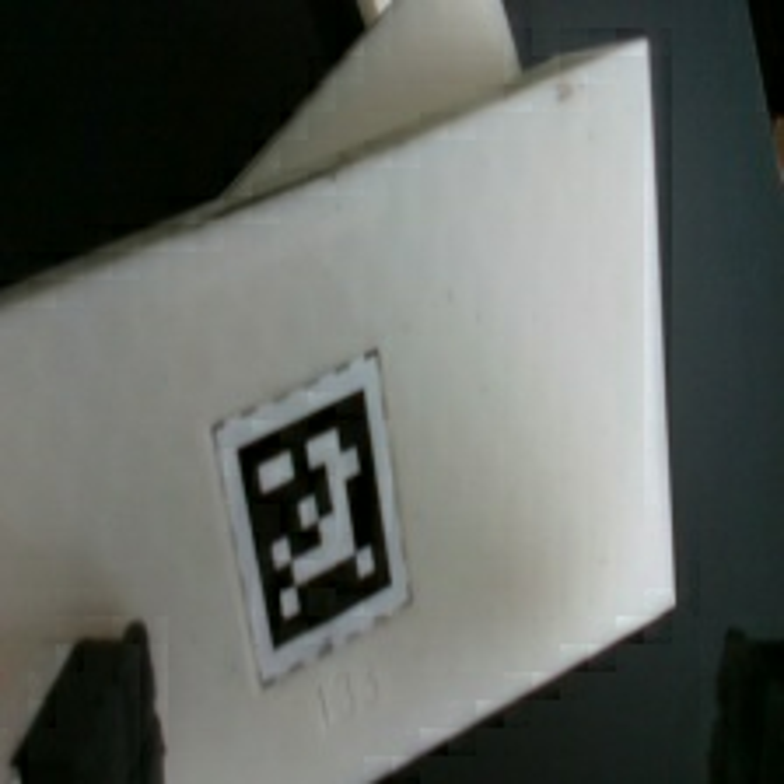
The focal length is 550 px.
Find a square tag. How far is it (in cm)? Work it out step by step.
Pixel: (309, 484)
Edges: (236, 534), (394, 505)
Size in pixels = √((394 - 236)² + (534 - 505)²) = 161 px
True size ≈ 2.4 cm
Depth = focal length × true size / size in pixels = 550 × 2.4 / 161 = 8.2 cm
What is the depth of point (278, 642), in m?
0.086
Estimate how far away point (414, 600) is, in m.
0.090
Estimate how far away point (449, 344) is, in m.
0.086
